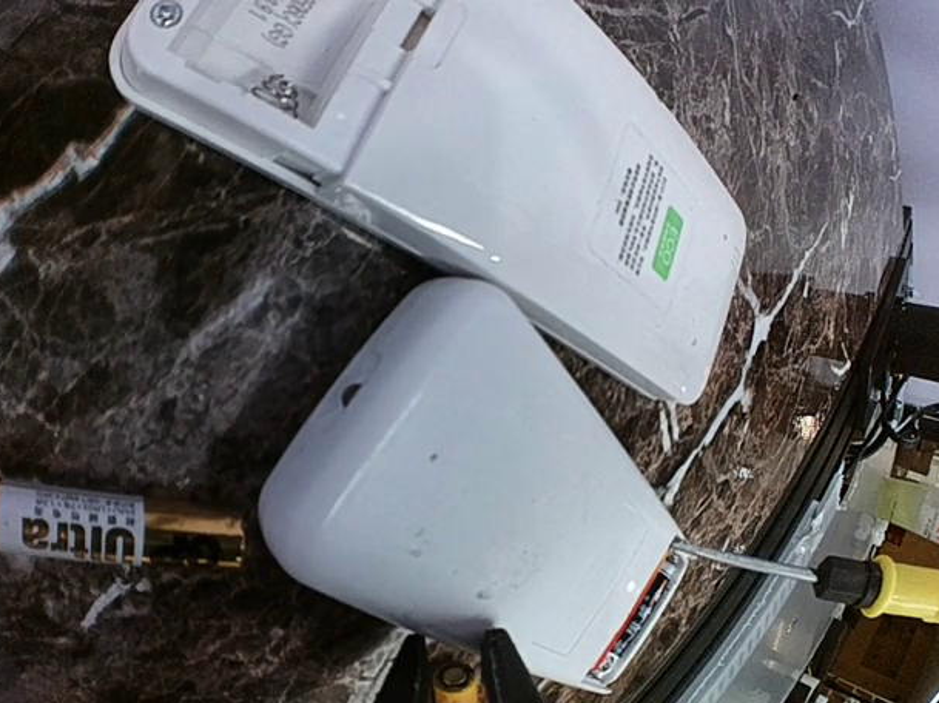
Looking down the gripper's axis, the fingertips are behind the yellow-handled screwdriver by 1.0 centimeters.
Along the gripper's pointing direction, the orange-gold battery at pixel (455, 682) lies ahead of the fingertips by 0.7 centimeters.
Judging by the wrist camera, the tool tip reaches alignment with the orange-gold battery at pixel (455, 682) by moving down.
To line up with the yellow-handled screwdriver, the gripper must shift right.
